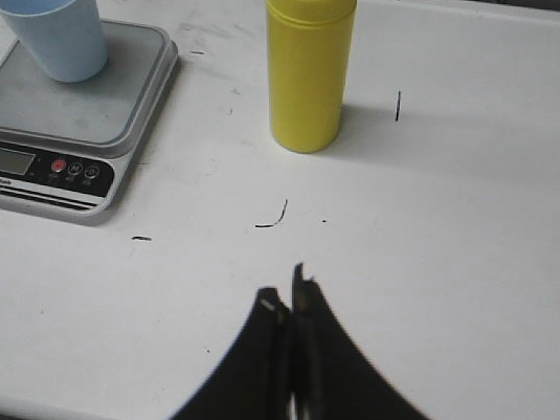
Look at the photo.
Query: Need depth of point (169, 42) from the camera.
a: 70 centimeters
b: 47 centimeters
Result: b
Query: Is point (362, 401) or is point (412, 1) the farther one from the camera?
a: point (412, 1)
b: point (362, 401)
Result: a
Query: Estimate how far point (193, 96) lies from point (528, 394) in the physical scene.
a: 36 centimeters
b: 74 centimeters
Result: a
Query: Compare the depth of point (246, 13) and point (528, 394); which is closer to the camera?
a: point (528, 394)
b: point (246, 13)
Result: a
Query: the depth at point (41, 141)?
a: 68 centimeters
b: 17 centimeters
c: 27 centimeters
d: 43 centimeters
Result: d
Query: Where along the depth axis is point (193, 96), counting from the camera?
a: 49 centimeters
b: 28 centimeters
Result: a
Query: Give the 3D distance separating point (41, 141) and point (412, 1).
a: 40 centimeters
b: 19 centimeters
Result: a
